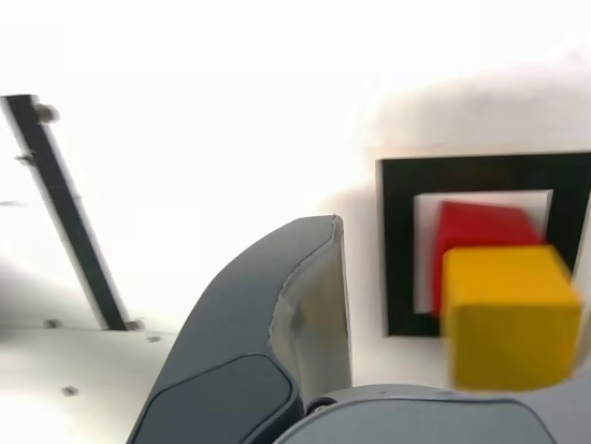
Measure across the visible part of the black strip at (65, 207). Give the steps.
Real span ≈ 14.8 cm
Opposite edges: (16, 96), (119, 330)
Apparent span = √((119 − 16)² + (330 − 96)²) = 256 px
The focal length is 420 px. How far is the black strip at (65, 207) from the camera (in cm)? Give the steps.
Distance = focal length × real span / apparent span = 420 × 14.8 / 256 = 24.3 cm
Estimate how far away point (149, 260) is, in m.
0.248
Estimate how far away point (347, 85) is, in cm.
18.4
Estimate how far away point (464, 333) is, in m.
0.144
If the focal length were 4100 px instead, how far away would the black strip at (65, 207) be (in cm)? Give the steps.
Distance = focal length × real span / apparent span = 4100 × 14.8 / 256 = 237.0 cm
